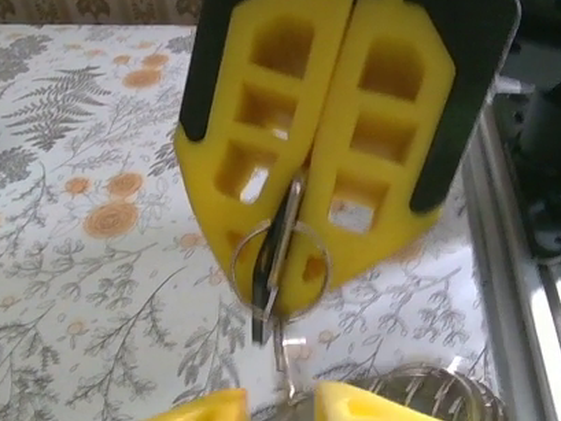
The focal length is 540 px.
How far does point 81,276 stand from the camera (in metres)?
0.35

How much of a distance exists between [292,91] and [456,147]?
0.03 meters

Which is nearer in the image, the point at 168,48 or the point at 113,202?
the point at 113,202

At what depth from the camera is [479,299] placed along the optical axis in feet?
1.05

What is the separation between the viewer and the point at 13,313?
0.33 meters

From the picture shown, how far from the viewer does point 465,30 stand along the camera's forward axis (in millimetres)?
87

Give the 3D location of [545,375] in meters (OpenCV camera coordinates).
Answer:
(0.140, 0.087, 0.282)

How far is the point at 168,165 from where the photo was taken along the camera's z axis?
43.6cm

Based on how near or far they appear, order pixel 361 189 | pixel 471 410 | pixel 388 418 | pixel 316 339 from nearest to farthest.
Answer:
1. pixel 388 418
2. pixel 361 189
3. pixel 471 410
4. pixel 316 339

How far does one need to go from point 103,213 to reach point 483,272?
10.56 inches

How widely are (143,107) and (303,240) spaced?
44.1 centimetres

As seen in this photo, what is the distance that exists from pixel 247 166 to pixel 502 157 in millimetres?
365

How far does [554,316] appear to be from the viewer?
0.31m

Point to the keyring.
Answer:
[237, 254]

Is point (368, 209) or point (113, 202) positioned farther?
point (113, 202)

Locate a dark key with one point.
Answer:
(268, 284)

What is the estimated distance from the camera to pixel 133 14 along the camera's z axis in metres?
0.71

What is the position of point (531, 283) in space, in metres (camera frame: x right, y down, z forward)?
(0.154, 0.045, 0.328)

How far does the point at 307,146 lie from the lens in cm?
9.6
